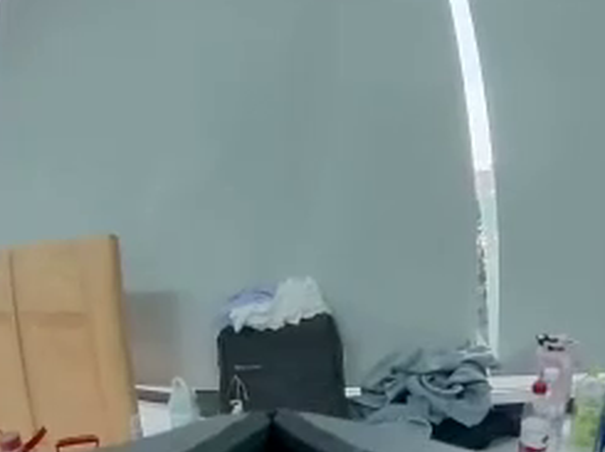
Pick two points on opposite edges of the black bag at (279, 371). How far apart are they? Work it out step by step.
Physical span ≈ 30.7 cm
Opposite edges: (220, 378), (341, 364)
Span in pixels = √((341 − 220)² + (378 − 364)²) = 122 px
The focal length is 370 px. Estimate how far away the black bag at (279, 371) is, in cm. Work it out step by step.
Distance = focal length × physical span ÷ span in pixels = 370 × 30.7 ÷ 122 = 93.1 cm
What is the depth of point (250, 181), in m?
1.006
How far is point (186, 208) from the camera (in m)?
1.060
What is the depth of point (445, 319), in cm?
91.4
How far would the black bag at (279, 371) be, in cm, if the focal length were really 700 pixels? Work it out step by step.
Distance = focal length × physical span ÷ span in pixels = 700 × 30.7 ÷ 122 = 176.1 cm
